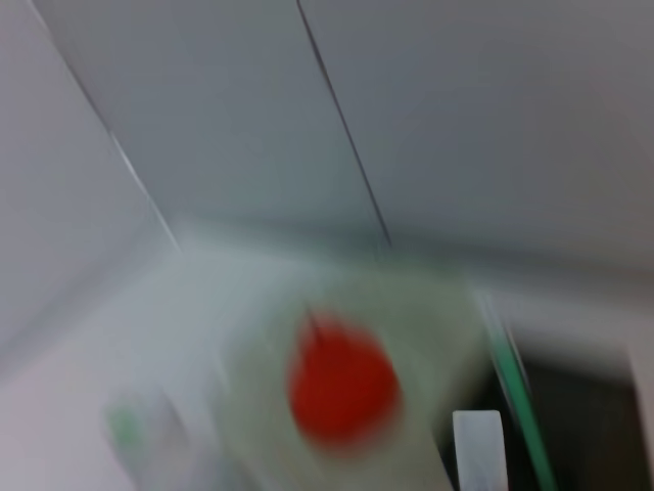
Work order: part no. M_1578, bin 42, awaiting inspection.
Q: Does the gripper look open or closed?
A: It can't be told from this photo, as the gripper's jaws aren't clearly visible.
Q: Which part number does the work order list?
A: The work order lists part number M_1578.
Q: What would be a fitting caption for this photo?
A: A blurry close view of a rounded red object on a pale surface beside grey panels.
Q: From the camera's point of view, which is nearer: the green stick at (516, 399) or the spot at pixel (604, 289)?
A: the green stick at (516, 399)
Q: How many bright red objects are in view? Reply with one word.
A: One
